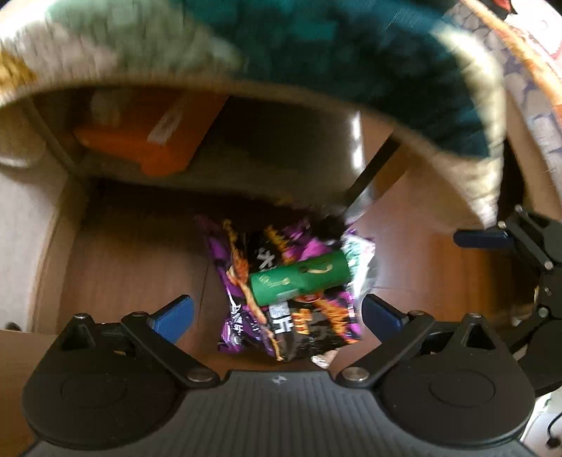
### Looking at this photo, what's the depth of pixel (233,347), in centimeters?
27.7

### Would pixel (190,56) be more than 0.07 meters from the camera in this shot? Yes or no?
yes

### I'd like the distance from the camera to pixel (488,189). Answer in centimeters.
15.1

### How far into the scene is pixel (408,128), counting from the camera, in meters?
0.171

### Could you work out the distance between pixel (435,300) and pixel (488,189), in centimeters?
38.0

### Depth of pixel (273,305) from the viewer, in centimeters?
38.2

